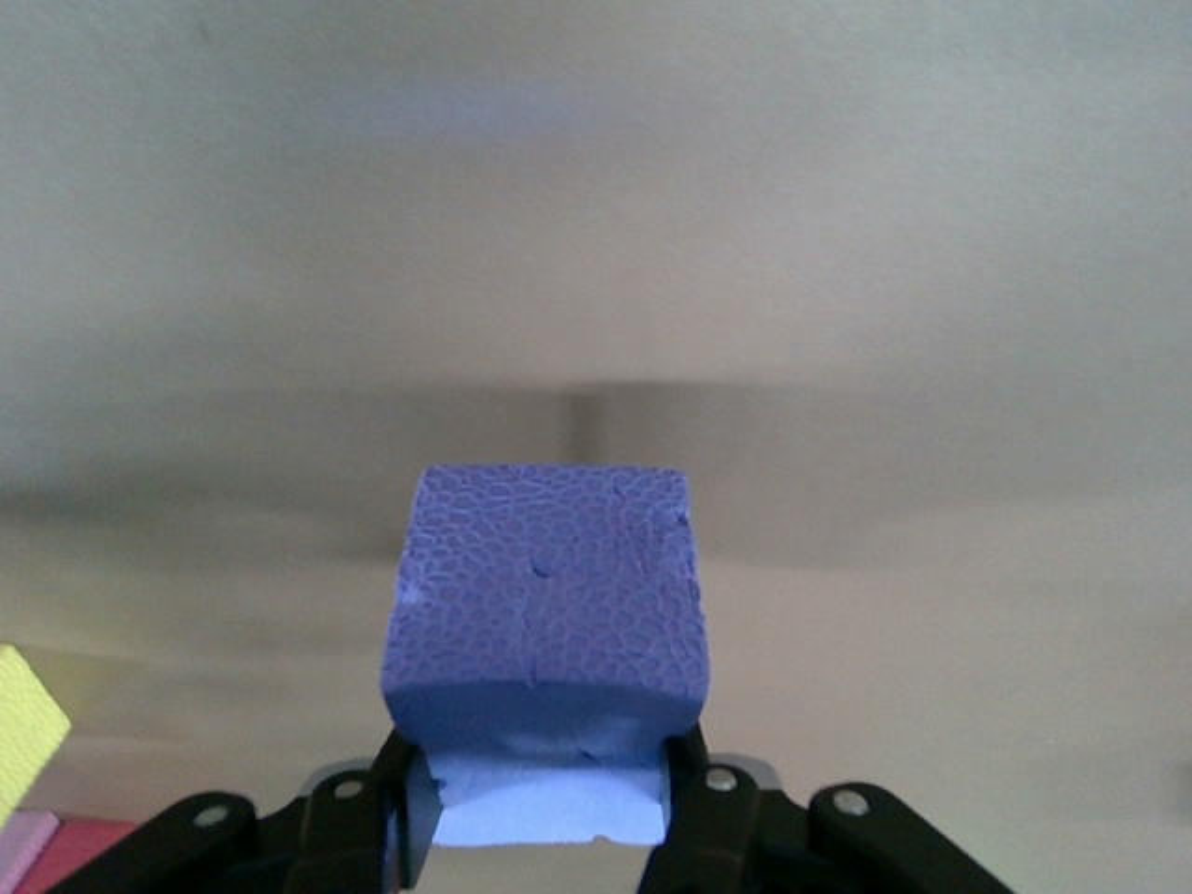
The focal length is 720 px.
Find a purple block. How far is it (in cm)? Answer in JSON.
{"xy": [548, 637], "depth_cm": 12.6}
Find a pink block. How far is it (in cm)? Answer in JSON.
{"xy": [30, 839], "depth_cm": 36.5}
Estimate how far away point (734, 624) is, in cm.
26.3
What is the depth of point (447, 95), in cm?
15.8
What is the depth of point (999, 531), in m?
0.23
